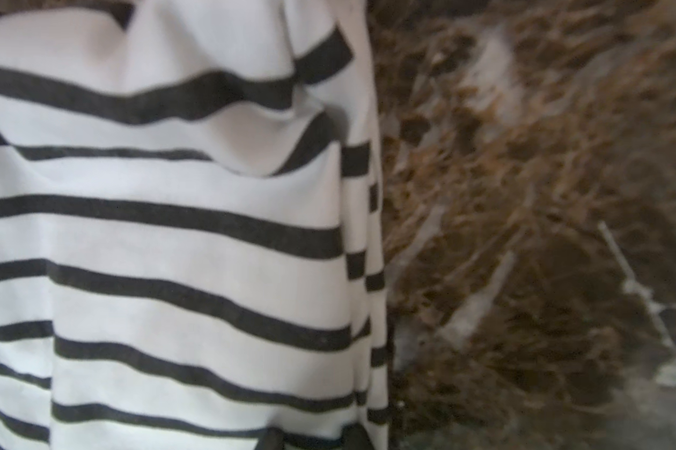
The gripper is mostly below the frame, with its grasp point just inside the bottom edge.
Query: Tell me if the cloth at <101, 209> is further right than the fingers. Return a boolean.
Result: False
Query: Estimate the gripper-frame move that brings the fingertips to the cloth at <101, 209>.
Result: 5.1 cm left; 5.6 cm up; 1.7 cm forward
